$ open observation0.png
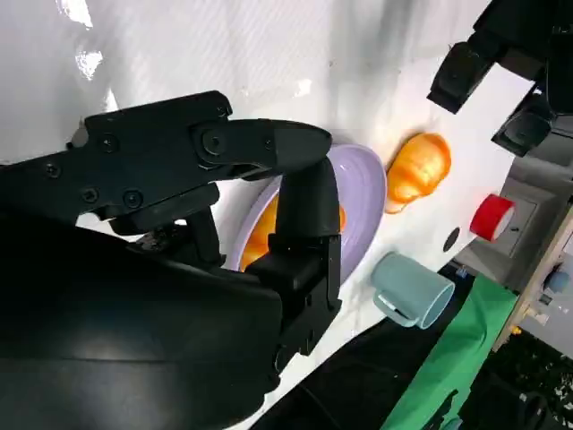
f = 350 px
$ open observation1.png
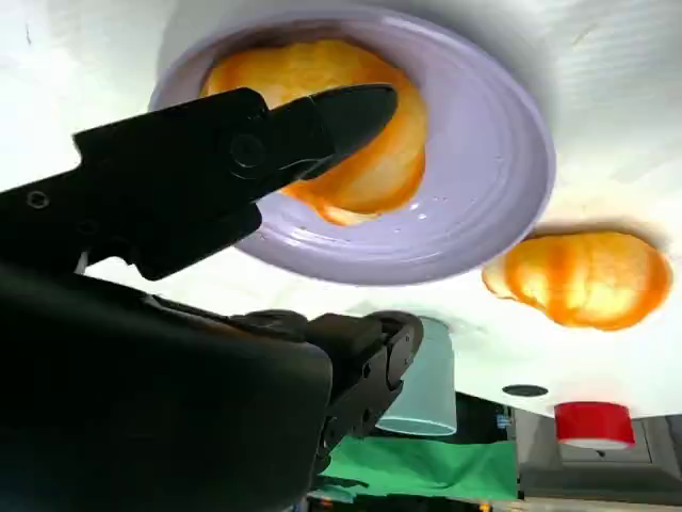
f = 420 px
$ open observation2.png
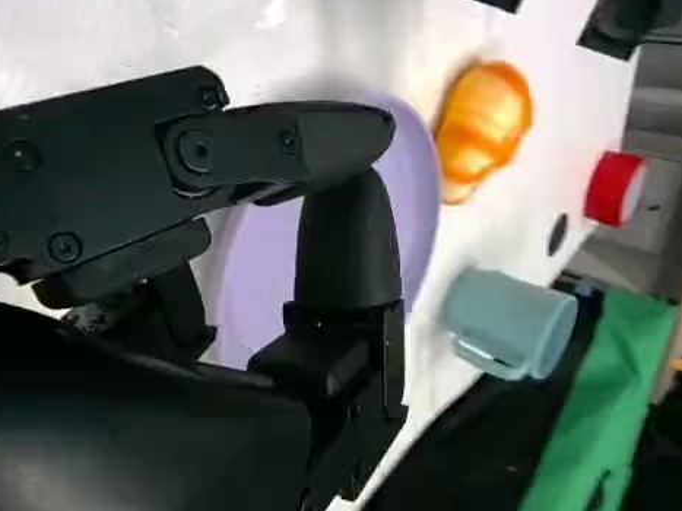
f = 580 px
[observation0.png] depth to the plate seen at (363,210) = 38.7 centimeters.
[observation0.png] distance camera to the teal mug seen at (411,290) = 47.1 centimeters.
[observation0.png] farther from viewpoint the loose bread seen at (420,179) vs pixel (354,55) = The loose bread seen at (420,179).
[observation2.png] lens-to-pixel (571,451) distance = 90.1 centimeters.
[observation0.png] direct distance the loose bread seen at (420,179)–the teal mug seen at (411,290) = 16.2 centimeters.
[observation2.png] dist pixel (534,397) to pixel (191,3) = 90.3 centimeters.
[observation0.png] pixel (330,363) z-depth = 87.8 centimeters.
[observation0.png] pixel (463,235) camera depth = 72.0 centimeters.
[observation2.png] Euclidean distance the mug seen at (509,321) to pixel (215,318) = 29.8 centimeters.
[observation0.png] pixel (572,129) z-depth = 179.1 centimeters.
